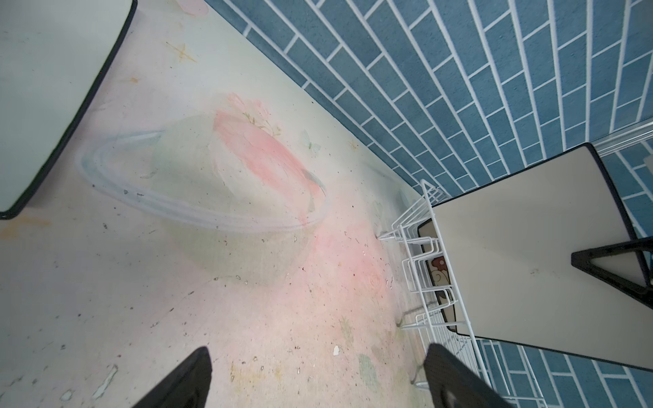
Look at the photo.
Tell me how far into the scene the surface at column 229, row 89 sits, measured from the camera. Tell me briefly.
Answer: Estimated at 0.295 m.
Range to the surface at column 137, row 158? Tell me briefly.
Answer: Roughly 0.195 m from the viewpoint.
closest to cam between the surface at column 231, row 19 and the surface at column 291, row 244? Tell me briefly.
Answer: I'd say the surface at column 291, row 244.
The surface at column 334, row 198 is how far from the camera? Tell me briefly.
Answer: Roughly 0.380 m from the viewpoint.
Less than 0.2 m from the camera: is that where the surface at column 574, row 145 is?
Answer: no
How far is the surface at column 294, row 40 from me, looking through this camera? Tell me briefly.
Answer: I'd say 0.382 m.
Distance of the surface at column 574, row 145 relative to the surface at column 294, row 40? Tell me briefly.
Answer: Just about 0.747 m.
